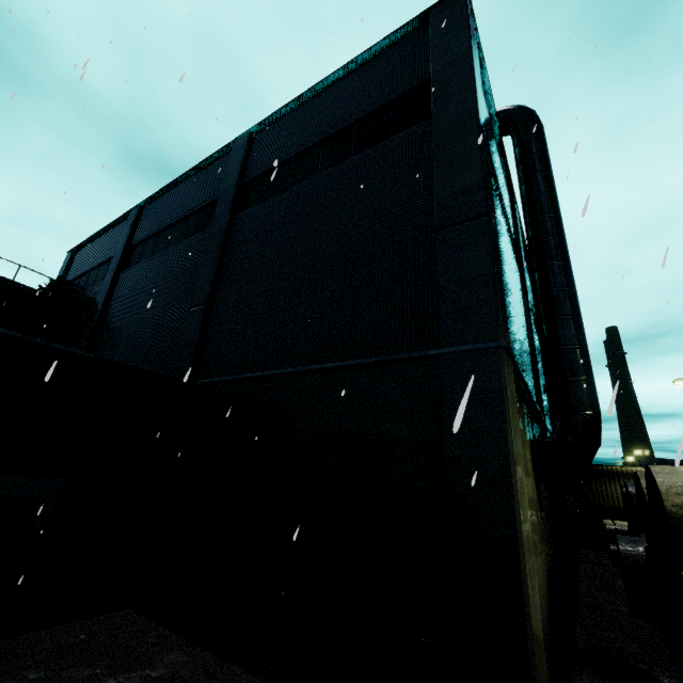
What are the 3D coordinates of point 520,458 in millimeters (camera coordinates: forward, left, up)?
(5055, -2646, -1730)

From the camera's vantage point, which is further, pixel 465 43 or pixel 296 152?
pixel 296 152

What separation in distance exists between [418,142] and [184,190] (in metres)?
11.6

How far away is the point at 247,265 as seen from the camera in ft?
33.7

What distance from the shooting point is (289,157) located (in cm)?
1116

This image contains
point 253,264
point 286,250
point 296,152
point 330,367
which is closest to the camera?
point 330,367

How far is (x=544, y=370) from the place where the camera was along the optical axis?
1906 centimetres

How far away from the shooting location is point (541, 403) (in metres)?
11.6

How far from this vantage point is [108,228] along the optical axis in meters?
19.4

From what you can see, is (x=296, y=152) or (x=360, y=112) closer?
(x=360, y=112)

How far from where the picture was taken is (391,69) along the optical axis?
31.9ft

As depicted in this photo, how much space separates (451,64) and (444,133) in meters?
2.18

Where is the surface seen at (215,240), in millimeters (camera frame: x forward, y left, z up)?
(11484, 4253, 3391)

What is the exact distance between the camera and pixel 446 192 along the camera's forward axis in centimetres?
680

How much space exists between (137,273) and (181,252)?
329 cm

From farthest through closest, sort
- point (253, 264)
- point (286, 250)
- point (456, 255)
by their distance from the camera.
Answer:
point (253, 264) > point (286, 250) > point (456, 255)

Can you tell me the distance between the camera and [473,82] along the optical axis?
7.47m

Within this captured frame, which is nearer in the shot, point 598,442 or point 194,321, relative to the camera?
point 598,442

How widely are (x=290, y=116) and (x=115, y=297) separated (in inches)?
420

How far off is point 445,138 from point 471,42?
9.41ft

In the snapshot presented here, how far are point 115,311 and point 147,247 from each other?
3.26 metres

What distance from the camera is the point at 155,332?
11969 mm

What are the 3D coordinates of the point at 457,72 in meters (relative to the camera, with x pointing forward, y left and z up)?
(7.87, -2.67, 6.21)
